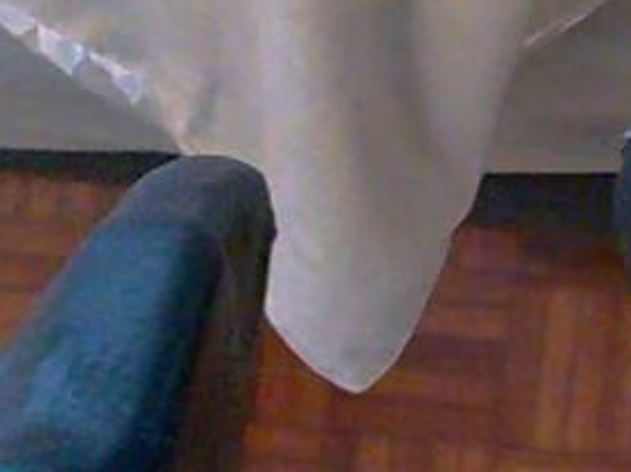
Q: Find the real distance, not the image one, between the surface at (x=153, y=344) and the surface at (x=475, y=415).
A) 134.9 cm B) 92.8 cm
A: B)
Q: distance camera the surface at (x=113, y=222)
A) 5.4 cm B) 8.0 cm
A: B)
Q: How far does the camera sit from the surface at (x=475, y=415)?
A) 95.8 cm B) 283.7 cm C) 164.9 cm D) 55.7 cm
A: A)
Q: how far away is the surface at (x=153, y=344) from the camera in this shot
A) 4.4 cm B) 14.5 cm C) 9.7 cm D) 6.5 cm
A: D)
Q: Can you tell how far the surface at (x=164, y=413) is from the camera?
A) 25.9 cm B) 6.2 cm C) 12.7 cm
A: B)
Q: Let me know how far beyond the surface at (x=137, y=337) the surface at (x=35, y=26) sits along the viewing direction.
A) 10.1 cm B) 17.4 cm C) 5.9 cm D) 3.4 cm
A: B)
Q: So how far away from us is the surface at (x=203, y=164) in this picture?
A) 19.1 cm B) 9.3 cm
A: B)
